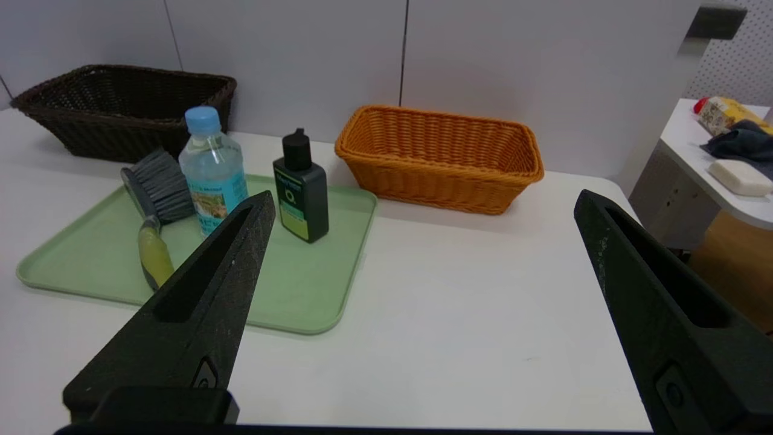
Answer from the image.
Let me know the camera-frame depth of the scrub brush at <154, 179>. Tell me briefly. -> Estimated at 54 centimetres.
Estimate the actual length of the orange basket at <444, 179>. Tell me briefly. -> Around 29 centimetres long.
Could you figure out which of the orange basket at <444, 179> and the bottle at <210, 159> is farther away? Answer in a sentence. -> The orange basket is the farther one.
